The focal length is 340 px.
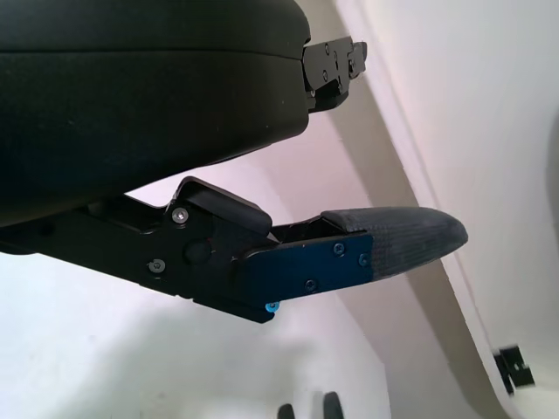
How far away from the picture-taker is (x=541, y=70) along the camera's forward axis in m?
0.447

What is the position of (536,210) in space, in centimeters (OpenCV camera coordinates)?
(40.9, 0.7, 53.8)

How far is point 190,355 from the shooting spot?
0.307 m

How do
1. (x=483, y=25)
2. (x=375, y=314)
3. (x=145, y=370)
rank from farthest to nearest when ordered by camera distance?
(x=375, y=314) → (x=483, y=25) → (x=145, y=370)

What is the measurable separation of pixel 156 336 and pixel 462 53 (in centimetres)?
50.2

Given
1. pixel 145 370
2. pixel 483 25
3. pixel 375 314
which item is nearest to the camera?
pixel 145 370

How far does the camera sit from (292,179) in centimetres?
60.1

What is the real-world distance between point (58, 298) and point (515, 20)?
0.575 m

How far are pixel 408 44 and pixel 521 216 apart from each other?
33.1 cm

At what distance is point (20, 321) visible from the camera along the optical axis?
0.207 meters

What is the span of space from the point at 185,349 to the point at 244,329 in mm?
89

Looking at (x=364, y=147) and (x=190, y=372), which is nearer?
(x=190, y=372)

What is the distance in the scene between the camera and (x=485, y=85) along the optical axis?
18.52 inches

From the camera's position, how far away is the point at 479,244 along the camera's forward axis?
1.920 feet

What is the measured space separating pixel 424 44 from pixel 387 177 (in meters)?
0.203

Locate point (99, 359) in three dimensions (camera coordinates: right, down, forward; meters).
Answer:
(-0.126, 0.108, 0.239)

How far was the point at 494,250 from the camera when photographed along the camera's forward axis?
0.585m

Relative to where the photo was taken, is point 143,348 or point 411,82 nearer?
point 143,348

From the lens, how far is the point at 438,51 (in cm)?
46.1

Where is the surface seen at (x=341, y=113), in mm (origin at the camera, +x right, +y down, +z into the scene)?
(100, -147, 541)

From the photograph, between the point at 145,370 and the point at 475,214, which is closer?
the point at 145,370

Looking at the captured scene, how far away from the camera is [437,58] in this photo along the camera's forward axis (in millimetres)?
465

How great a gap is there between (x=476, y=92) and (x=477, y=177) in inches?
5.23
